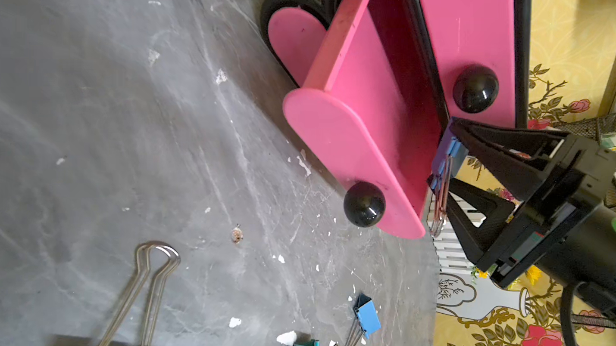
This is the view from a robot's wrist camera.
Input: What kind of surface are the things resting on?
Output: A grey, marble-patterned surface
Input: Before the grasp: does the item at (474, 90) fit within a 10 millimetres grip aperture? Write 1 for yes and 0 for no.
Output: 0
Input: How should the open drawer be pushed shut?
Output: Push gently on the middle of its front or its round knob, keeping the gripper's fingers clear of the gap.
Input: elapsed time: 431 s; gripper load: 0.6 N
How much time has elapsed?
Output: 431 s
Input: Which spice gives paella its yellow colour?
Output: Saffron
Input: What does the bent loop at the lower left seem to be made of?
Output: It seems to be made of shiny metal wire.
